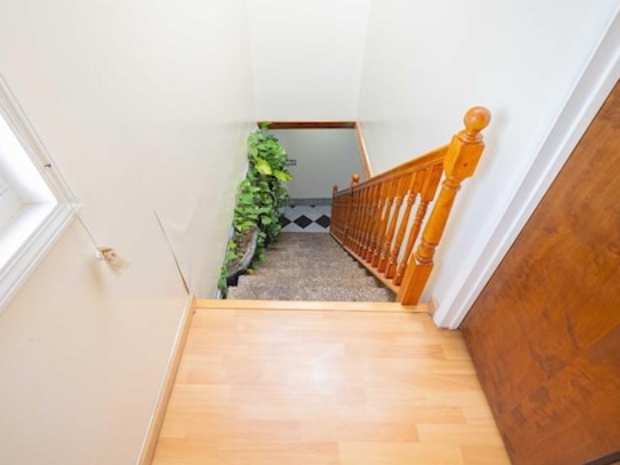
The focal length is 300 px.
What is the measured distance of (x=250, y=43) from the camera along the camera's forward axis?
3.34 metres

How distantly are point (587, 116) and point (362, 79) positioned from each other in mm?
3463

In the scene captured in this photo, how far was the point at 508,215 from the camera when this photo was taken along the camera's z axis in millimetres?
1031

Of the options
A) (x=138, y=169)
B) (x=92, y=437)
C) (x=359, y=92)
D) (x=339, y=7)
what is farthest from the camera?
(x=359, y=92)

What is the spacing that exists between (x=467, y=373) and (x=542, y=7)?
1.32m

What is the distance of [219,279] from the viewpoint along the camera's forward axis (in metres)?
2.18

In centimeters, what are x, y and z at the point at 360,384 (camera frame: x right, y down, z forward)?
(21, 64, 131)

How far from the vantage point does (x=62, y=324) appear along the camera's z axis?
664 millimetres

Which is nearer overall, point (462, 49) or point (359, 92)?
point (462, 49)

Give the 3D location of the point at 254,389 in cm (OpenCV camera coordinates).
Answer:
(-24, 66, 127)

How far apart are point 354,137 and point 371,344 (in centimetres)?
430

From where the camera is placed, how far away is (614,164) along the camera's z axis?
716 millimetres

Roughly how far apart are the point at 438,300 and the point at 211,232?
1391 mm

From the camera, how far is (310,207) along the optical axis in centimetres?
586

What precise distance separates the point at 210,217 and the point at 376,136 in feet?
6.86

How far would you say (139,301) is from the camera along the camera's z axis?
1021 millimetres

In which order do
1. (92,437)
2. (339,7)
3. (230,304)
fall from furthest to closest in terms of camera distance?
(339,7)
(230,304)
(92,437)

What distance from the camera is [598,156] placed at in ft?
2.48

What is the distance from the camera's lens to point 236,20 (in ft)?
8.72

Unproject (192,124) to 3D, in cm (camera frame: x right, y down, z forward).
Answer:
(-64, -58, 157)

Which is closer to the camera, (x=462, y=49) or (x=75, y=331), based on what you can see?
(x=75, y=331)

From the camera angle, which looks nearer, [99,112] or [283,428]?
[99,112]

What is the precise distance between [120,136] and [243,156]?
7.40ft
